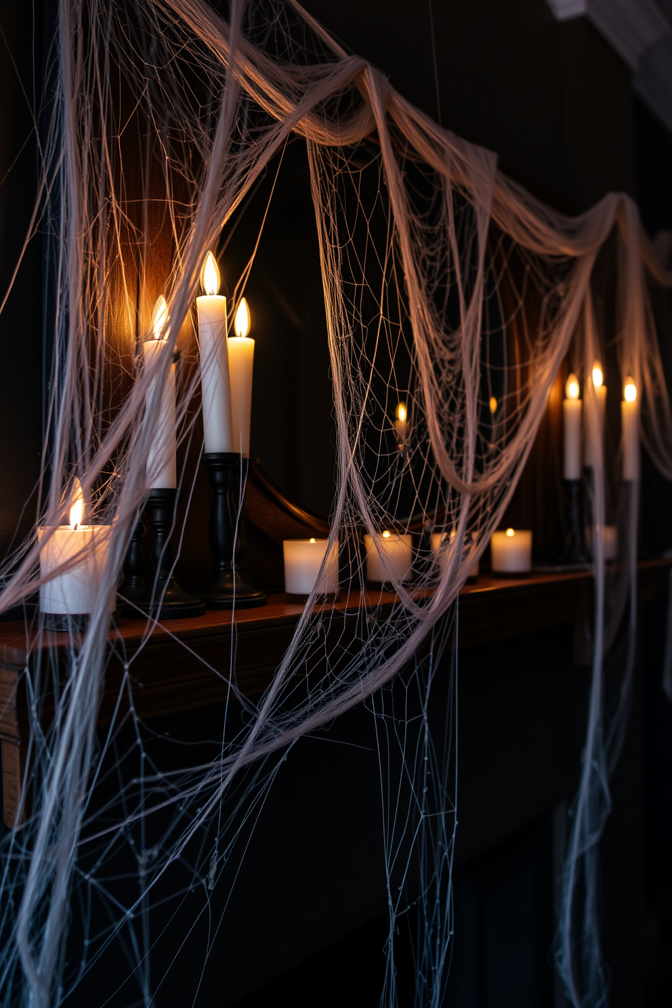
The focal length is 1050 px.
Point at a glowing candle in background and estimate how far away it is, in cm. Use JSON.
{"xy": [215, 361], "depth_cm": 77.3}
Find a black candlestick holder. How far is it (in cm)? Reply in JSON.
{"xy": [229, 534], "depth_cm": 84.0}
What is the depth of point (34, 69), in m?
0.802
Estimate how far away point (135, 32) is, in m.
0.814
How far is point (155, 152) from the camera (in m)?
0.855
